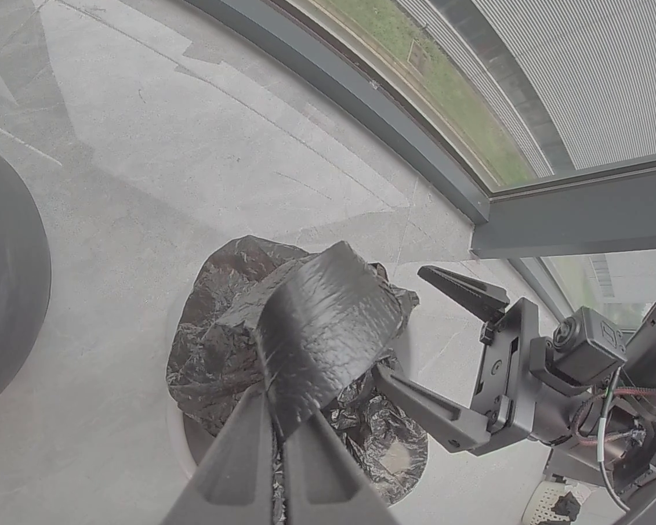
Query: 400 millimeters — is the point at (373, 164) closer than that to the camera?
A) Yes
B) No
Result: B)
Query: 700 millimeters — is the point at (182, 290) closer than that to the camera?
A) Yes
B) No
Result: A)
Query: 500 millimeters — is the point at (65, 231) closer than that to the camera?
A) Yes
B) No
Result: A)
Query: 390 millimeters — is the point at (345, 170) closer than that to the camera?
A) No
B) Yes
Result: A)
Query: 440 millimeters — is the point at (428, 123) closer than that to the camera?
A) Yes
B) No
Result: B)
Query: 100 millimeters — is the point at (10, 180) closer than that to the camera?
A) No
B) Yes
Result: A)
